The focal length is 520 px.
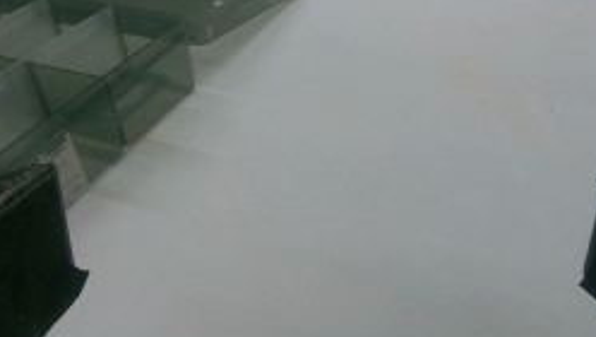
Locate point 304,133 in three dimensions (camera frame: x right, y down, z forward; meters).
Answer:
(0.003, -0.017, 0.258)

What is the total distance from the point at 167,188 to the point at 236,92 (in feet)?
0.265

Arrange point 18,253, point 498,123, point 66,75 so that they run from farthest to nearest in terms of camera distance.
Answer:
1. point 498,123
2. point 66,75
3. point 18,253

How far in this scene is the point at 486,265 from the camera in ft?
0.621

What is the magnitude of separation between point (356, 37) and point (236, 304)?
0.207 m

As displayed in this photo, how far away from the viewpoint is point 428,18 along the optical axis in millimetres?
346

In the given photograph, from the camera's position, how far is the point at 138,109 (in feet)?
0.823

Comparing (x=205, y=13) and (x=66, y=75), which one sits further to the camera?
(x=205, y=13)

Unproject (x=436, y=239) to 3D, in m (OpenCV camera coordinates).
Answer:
(0.053, 0.027, 0.200)

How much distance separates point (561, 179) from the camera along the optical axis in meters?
0.222

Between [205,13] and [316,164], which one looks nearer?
[316,164]

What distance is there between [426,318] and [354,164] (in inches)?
3.31

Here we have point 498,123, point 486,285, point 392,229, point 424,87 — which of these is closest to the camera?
point 486,285

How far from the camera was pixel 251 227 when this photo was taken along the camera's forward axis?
0.211m

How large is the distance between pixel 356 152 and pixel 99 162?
0.117 metres

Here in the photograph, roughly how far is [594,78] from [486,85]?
0.057 m

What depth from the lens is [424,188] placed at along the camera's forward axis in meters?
0.223

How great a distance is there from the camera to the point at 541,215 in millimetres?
206

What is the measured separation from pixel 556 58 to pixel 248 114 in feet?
0.576

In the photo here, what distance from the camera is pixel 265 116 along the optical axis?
0.887 feet

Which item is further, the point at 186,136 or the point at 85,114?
the point at 186,136

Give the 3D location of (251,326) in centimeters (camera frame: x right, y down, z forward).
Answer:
(-1.6, 5.4, 17.5)

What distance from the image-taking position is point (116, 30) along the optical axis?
11.34 inches
